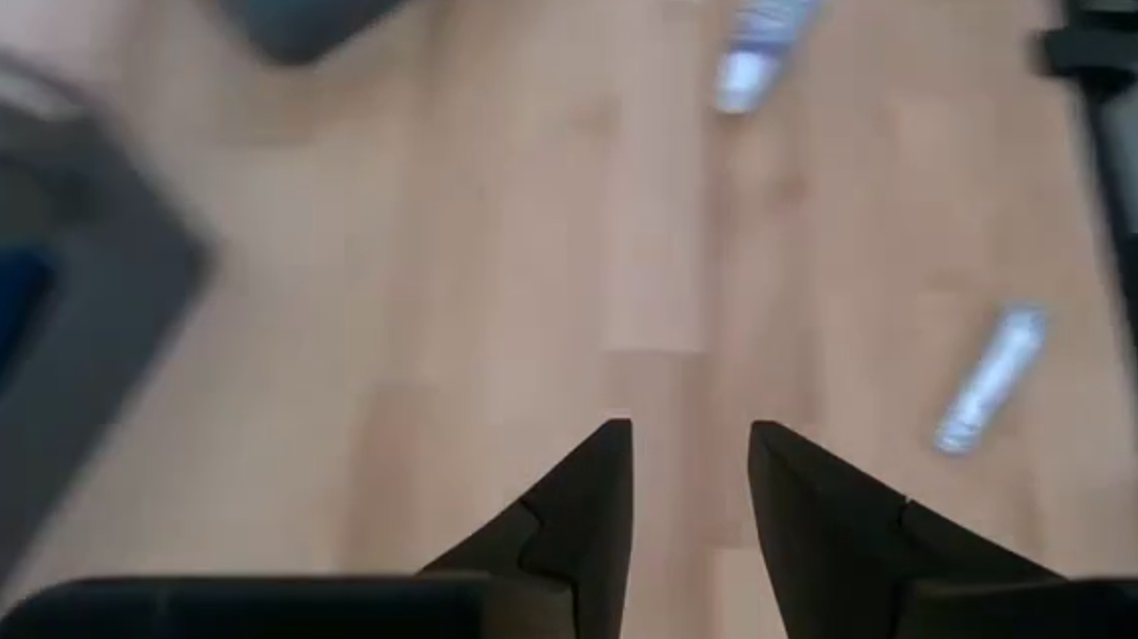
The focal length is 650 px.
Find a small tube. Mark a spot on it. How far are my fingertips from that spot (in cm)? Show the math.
Where the fingertips would meet: at (695, 455), depth ≈ 11.0 cm
Small tube: at (1017, 343), depth ≈ 27.8 cm
Forward = object depth - fingertip depth = 27.8 - 11.0 = 16.8 cm
Right of the fingertips ≈ 15.6 cm
Down from the fingertips ≈ -1.9 cm
Total distance = sqrt(forward^2 + right^2 + down^2) = sqrt(16.8^2 + 15.6^2 + (-1.9)^2) = 23.0 cm
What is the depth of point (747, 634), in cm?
24.4
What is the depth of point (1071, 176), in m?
0.321
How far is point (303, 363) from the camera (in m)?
0.257
